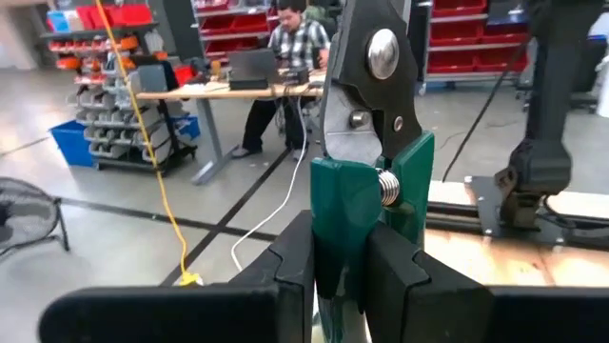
The desk near (x=218, y=92) lies at roughly 7 feet from the camera.
The metal blades near (x=375, y=57) and the desk near (x=218, y=92) sit about 7 feet from each other.
Along the camera's viewing axis, pixel (x=145, y=35) is 8 feet out.
